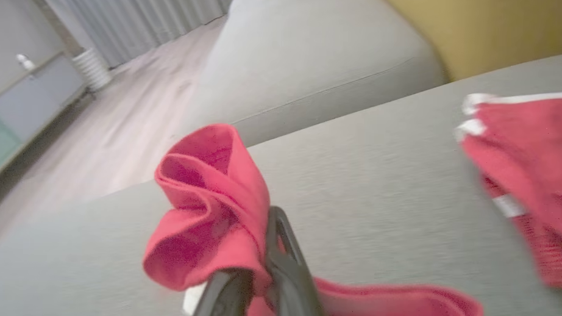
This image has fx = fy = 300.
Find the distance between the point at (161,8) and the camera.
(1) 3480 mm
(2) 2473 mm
(1)
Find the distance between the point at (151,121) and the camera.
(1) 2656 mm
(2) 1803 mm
(2)
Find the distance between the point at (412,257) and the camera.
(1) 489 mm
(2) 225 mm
(2)
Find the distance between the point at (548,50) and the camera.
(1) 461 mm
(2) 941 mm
(1)
